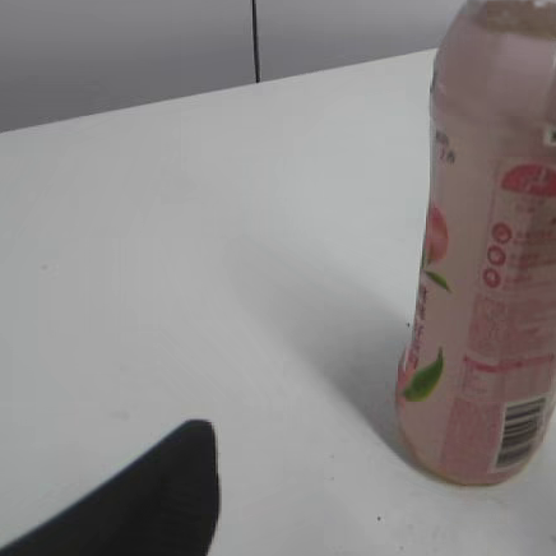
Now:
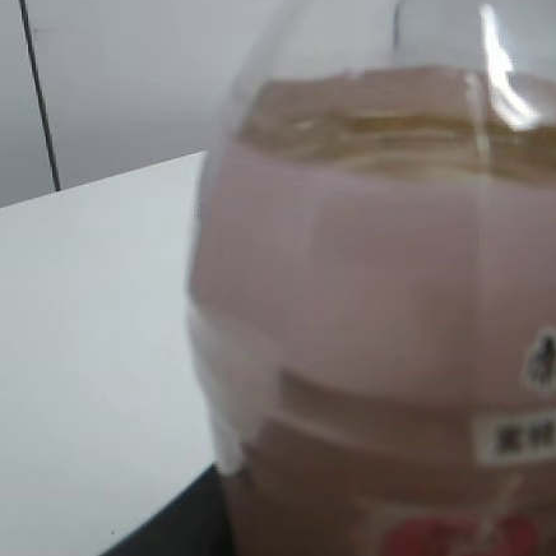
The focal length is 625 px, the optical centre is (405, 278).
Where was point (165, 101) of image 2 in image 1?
[349, 14]
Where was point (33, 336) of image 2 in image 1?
[271, 170]
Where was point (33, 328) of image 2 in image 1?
[270, 165]
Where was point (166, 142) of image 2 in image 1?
[345, 50]
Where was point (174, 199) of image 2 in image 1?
[357, 93]
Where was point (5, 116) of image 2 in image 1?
[234, 18]
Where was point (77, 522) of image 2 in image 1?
[307, 269]
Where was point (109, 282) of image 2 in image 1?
[315, 144]
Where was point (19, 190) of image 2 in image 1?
[237, 79]
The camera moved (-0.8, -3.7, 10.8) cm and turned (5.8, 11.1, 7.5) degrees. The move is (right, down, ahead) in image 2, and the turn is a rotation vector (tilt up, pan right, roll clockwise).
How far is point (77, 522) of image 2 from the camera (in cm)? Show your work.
In image 1: (307, 269)
Lens distortion: small
Without the rotation = (307, 269) rotated by (-5.8, -11.1, -7.5) degrees = (181, 355)
Parallax in y = 355 - 522 = -167 px
Pixels from centre = 355 - 278 = 77 px
Depth = (focal length * move down - pixels from centre * move ahead) / parallax = (625 * (-3.7) - 77 * 10.8) / (-167) = (-2312.5 - 831.6) / (-167) = -3144.1 / (-167) = 18.8 cm
